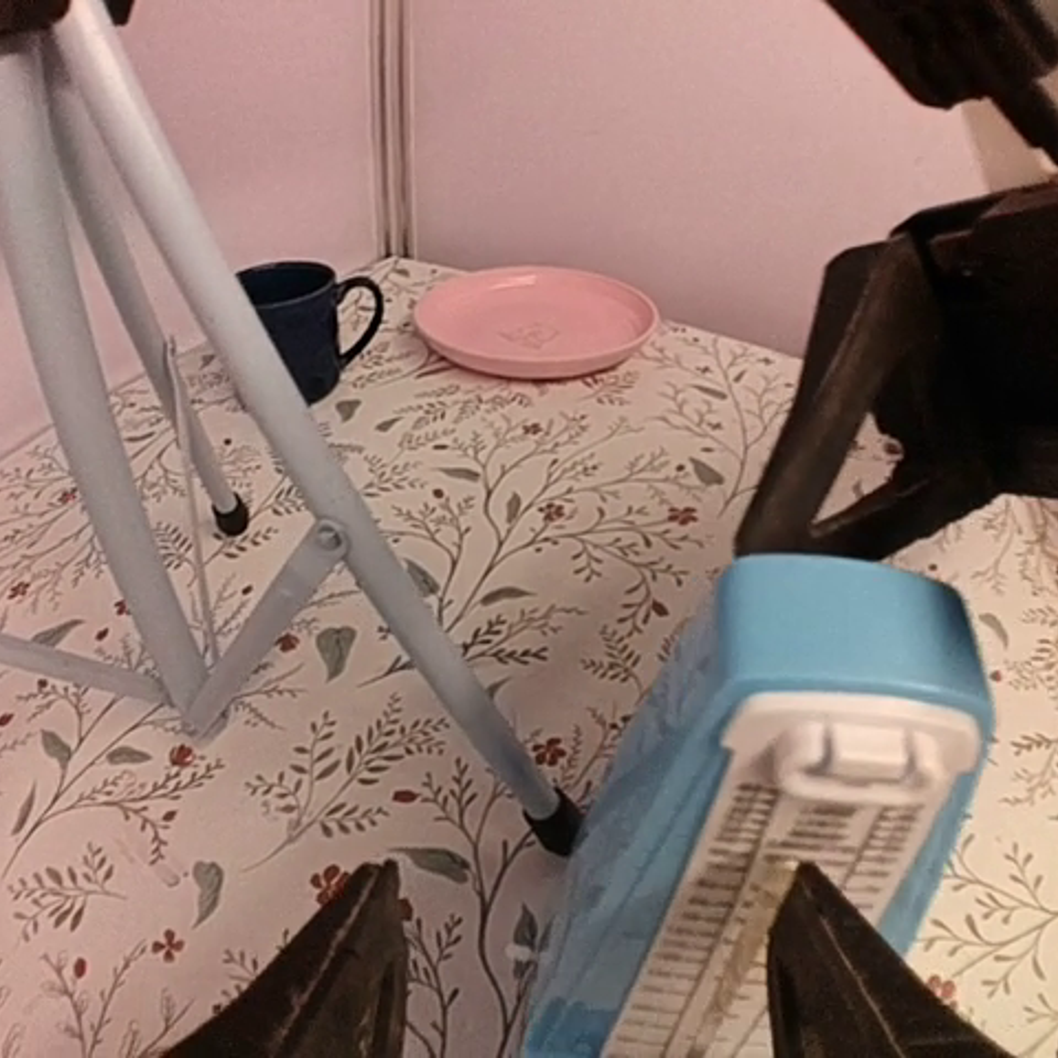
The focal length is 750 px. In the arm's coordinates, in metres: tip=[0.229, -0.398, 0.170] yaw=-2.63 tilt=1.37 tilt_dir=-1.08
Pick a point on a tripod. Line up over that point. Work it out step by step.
Tripod: pixel (34, 93)
Where the gripper would land: (563, 1010)
Error right in the picture ≈ -0.141 m
Error up in the picture ≈ 0.119 m
Picture right, in the arm's axes = (cos(yaw), sin(yaw)) = (cos(-2.63), sin(-2.63)) = (-0.872, -0.490)
Picture up, in the arm's axes = (-sin(yaw), cos(yaw)) = (0.490, -0.872)
Move = error right · picture right + error up · picture up = -0.141 · (-0.872, -0.490) + 0.119 · (0.490, -0.872) = (0.181, -0.035) m
New position = tip + move = (0.229, -0.398) + (0.181, -0.035) = (0.410, -0.433) m
Length of the move = √(0.181² + (-0.035)²) = 0.184 m
Already lined up (within 0.02 m)? 0.184 ≥ 0.02, so no
